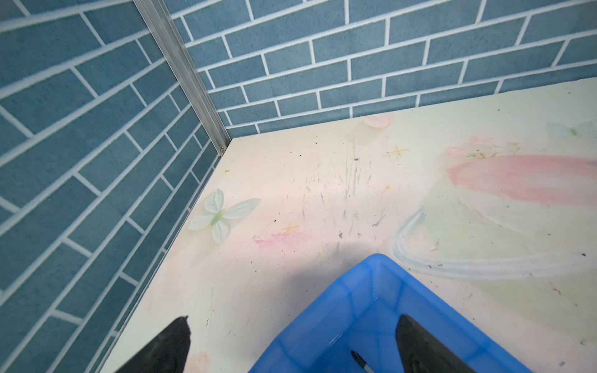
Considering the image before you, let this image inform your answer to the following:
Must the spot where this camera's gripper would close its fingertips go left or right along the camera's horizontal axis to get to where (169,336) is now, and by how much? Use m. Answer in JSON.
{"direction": "left", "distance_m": 0.046}

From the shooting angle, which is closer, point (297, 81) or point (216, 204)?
point (216, 204)

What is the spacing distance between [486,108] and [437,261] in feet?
0.954

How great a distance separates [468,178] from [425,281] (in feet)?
0.488

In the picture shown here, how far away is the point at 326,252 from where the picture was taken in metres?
0.245

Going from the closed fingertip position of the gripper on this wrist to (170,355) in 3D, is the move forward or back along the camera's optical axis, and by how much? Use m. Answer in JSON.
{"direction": "back", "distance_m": 0.018}

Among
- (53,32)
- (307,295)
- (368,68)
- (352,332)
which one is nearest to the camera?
(352,332)

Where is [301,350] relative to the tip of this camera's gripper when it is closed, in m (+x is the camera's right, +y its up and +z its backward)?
(0.009, -0.050, -0.058)

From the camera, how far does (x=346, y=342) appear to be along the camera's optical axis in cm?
18.1

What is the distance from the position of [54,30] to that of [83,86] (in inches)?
2.20

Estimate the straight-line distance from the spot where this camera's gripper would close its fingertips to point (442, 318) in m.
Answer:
0.104

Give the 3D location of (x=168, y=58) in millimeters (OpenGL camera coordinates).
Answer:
(-230, 249, -390)

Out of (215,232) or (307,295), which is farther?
(215,232)

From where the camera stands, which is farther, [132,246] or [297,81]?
[297,81]

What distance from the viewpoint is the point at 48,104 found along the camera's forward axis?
241mm

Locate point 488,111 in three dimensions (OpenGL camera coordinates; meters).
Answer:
(0.313, 0.134, -0.331)

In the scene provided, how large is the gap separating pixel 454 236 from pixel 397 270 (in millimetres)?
118

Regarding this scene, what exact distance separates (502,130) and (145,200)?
552mm

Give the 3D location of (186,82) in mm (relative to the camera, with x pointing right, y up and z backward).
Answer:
(-211, 223, -420)

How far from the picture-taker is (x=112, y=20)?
1.014 ft

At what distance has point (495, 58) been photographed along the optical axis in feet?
1.098

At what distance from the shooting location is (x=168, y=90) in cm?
39.6

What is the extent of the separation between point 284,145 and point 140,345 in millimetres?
348

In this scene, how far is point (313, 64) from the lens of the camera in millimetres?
384

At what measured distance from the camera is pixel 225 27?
36.8cm

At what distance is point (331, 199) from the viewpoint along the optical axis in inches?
11.65

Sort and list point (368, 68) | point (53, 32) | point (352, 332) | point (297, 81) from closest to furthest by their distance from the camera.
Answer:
point (352, 332)
point (53, 32)
point (368, 68)
point (297, 81)
